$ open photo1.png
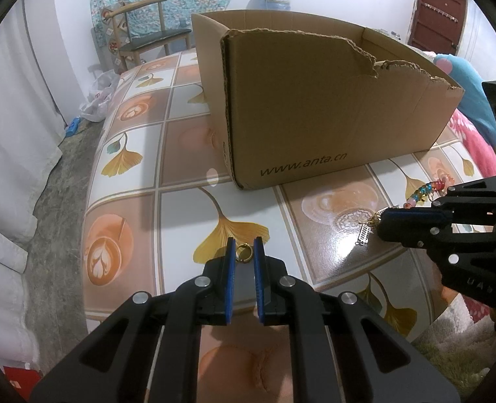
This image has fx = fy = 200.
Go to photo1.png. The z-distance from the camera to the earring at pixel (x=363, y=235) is 0.13 m.
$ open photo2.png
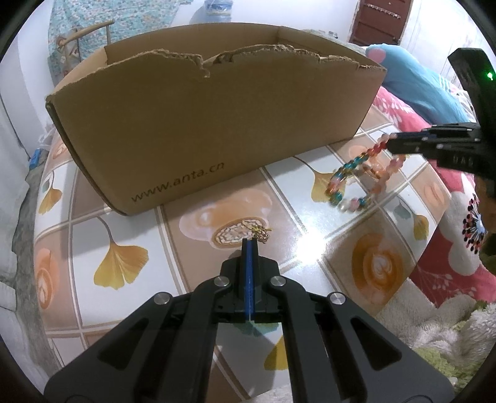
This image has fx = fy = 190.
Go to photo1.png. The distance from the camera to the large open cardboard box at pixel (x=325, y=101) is 0.09 m.
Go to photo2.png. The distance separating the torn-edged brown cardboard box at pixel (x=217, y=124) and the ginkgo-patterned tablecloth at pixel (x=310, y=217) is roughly 0.10 m.
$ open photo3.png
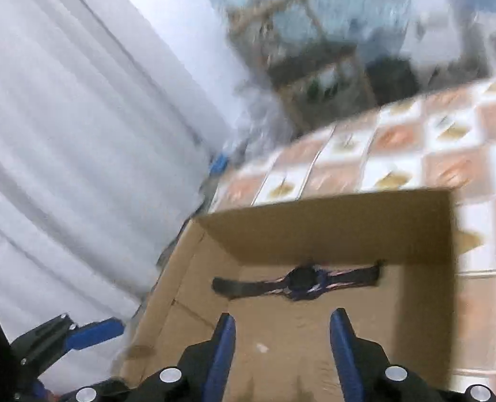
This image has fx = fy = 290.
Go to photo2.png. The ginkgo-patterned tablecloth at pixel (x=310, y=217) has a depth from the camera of 0.15 m.
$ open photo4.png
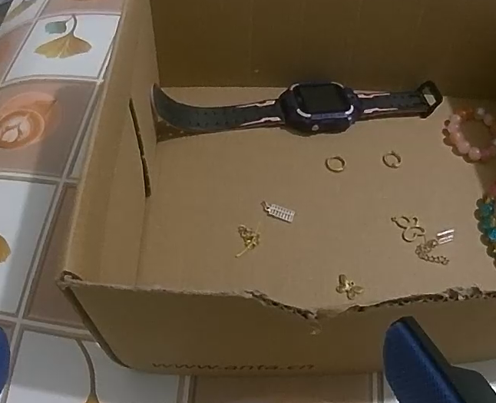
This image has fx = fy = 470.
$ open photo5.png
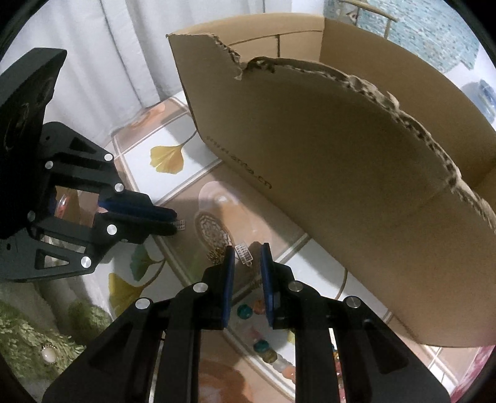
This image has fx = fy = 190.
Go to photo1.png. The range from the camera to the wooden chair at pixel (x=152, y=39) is 0.79 m.
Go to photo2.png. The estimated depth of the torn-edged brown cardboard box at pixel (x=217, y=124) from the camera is 0.11 m.
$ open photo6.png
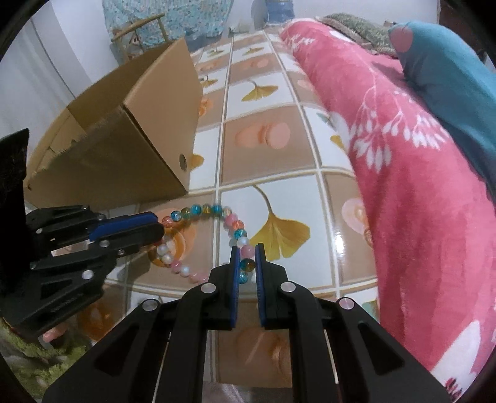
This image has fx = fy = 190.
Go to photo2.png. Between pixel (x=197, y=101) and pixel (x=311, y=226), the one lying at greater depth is pixel (x=311, y=226).
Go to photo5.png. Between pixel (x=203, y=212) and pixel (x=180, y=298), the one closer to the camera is pixel (x=180, y=298).
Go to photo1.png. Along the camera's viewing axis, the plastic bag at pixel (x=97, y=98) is 0.90 m out.
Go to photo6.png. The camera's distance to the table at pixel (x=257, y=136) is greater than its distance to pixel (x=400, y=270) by 0.08 m.
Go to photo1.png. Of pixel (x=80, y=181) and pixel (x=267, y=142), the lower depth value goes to pixel (x=267, y=142).
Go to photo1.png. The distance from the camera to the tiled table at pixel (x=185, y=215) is 0.14 m.
